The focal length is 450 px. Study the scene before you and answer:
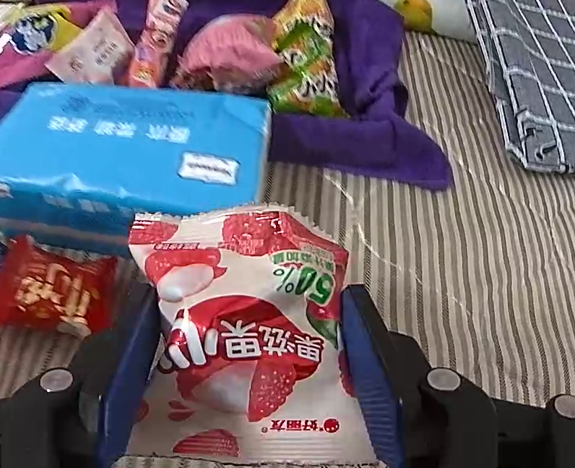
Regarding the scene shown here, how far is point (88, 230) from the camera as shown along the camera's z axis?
217 mm

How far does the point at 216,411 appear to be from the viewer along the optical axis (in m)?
0.102

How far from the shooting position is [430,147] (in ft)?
0.941

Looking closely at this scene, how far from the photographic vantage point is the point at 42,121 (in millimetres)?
211

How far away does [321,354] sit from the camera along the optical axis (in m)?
0.107

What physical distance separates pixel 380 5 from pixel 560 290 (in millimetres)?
296

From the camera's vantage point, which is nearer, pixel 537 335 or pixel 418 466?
pixel 418 466

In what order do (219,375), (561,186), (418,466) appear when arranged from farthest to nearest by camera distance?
(561,186) → (219,375) → (418,466)

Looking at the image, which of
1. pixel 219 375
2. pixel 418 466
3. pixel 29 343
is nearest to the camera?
pixel 418 466

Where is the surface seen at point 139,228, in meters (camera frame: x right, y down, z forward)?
(-0.043, -0.001, 0.125)

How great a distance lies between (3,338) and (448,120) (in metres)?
0.352

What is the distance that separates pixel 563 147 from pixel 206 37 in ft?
0.927

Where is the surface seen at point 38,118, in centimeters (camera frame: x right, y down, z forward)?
(-13.7, -6.1, 21.1)

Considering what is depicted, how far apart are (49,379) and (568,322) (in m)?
0.284

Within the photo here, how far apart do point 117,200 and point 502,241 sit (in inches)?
9.34

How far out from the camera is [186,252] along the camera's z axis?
11.7 cm

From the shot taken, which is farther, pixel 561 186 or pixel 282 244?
pixel 561 186

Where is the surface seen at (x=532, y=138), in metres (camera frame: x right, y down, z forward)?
(0.188, -0.067, 0.297)

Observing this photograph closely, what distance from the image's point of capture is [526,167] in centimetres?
29.7

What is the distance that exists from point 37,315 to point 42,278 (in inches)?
0.76

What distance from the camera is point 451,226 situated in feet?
0.910

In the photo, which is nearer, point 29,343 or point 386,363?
point 386,363

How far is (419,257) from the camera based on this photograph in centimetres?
26.2
